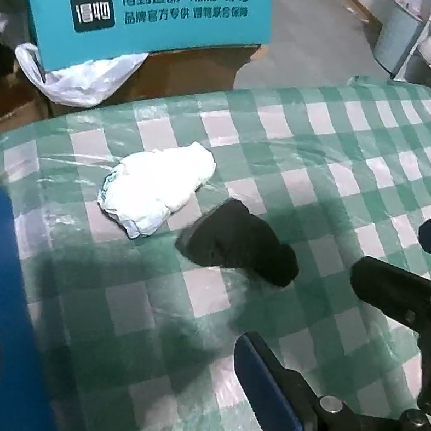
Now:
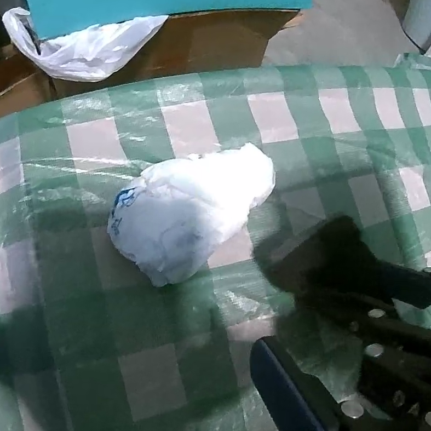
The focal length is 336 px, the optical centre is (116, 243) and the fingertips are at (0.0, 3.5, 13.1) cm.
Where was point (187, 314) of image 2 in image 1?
[153, 260]
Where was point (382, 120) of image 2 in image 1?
[313, 127]
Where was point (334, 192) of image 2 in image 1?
[269, 181]
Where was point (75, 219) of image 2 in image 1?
[75, 195]
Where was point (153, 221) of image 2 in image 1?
[128, 189]
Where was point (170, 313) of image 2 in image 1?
[141, 258]
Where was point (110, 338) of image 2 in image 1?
[99, 273]
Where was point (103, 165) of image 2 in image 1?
[96, 160]
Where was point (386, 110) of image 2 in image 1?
[318, 119]
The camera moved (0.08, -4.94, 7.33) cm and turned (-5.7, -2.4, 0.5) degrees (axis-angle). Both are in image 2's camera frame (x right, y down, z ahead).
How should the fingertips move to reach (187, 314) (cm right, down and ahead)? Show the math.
Match in image 1: (153, 260)
Lens distortion: small
With the camera's turn undone = (153, 260) rotated by (5.7, 2.4, -0.5) degrees = (167, 226)
Parallax in y = 226 - 314 = -88 px
Pixels from centre = 226 - 243 = -17 px
Depth = (focal length · move down - pixels from centre · move ahead) / parallax = (336 · (-4.94) - (-17) · 7.33) / (-88) = (-1659.84 - (-124.61)) / (-88) = -1535.23 / (-88) = 17.4 cm
Right of the camera = (x - centre x) · depth / focal length = (187 - 116) · 17.4 / 336 = 3.7 cm
Down from the camera = (y - centre y) · depth / focal length = (314 - 243) · 17.4 / 336 = 3.7 cm
From the fingertips = (right, down, depth) - fingertips = (3.7, 3.7, 17.4) - (0.0, 3.5, 13.1) = (3.7, 0.2, 4.3) cm
Is that point where the fingertips would close? no
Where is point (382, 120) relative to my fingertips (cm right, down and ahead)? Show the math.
Match in image 1: (313, 127)
Lens distortion: too large to triangulate
Estimated depth ≈ 19.0 cm
Right of the camera ≈ 20.9 cm
Down from the camera ≈ -9.7 cm
From the fingertips = (right, down, depth) - fingertips = (20.9, -9.7, 19.0) - (0.0, 3.5, 13.1) = (20.9, -13.2, 5.9) cm
Is that point where the fingertips would close? no
